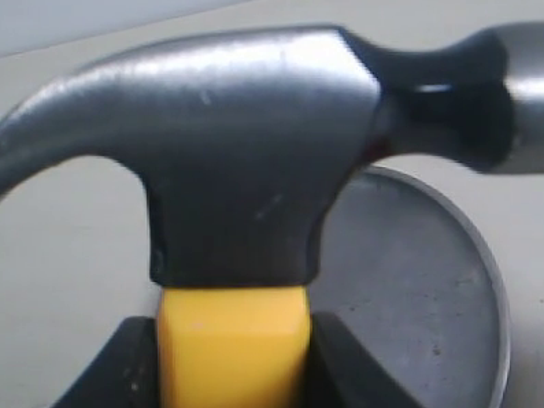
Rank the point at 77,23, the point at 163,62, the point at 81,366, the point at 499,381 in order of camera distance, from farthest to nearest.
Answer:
1. the point at 77,23
2. the point at 81,366
3. the point at 499,381
4. the point at 163,62

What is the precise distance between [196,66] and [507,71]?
4.2 centimetres

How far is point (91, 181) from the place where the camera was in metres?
0.55

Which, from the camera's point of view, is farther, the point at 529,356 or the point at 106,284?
the point at 106,284

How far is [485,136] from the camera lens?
0.321 feet

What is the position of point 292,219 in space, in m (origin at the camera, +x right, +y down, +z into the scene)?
(0.003, 0.002, 0.097)

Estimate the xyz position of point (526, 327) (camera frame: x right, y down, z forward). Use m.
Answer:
(0.112, 0.055, 0.313)

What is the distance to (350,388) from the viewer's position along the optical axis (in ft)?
0.30

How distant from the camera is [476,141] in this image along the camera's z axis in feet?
0.32

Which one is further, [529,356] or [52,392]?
[52,392]

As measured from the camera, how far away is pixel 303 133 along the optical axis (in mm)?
93

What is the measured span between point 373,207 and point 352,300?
0.05 metres

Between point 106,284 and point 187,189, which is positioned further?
point 106,284

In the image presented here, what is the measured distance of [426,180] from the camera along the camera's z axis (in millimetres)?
374

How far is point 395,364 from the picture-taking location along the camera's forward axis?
33.3 cm

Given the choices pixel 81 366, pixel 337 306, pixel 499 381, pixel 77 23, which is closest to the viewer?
pixel 499 381

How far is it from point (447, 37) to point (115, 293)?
276mm

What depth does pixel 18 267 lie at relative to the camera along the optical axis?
1.792 feet

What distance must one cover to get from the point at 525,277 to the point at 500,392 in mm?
59

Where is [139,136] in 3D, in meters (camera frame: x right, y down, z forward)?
(-0.018, -0.009, 0.092)

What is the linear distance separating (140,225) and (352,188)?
0.18 meters

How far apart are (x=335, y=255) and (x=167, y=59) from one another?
0.967ft

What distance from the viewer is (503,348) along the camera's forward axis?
298 millimetres
